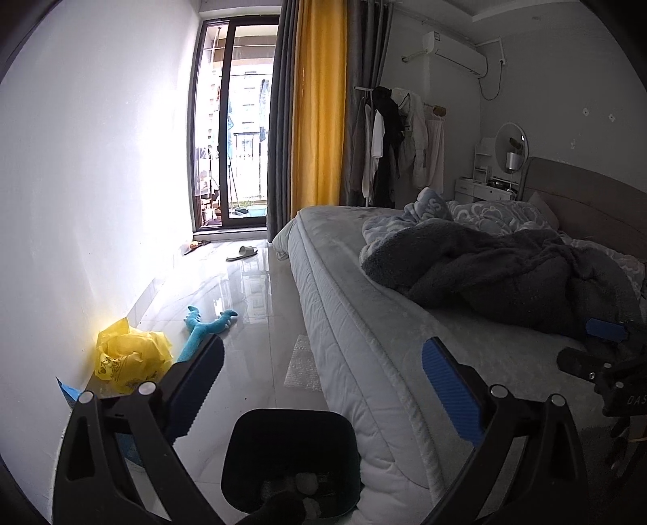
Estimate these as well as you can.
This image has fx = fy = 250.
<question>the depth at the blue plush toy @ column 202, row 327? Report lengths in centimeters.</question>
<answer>Roughly 97.5 centimeters from the viewpoint.</answer>
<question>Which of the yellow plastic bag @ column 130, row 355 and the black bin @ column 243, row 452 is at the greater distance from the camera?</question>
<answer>the yellow plastic bag</answer>
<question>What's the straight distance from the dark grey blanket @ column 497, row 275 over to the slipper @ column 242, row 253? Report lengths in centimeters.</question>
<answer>Approximately 171.8 centimeters.</answer>
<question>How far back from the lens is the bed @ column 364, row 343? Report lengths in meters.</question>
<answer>Looks like 0.408 meters.</answer>
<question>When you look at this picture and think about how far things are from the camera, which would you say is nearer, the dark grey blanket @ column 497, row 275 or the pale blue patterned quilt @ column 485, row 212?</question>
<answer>It looks like the dark grey blanket is nearer.</answer>
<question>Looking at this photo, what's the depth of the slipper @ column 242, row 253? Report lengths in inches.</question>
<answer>The slipper @ column 242, row 253 sits about 71.8 inches away.</answer>
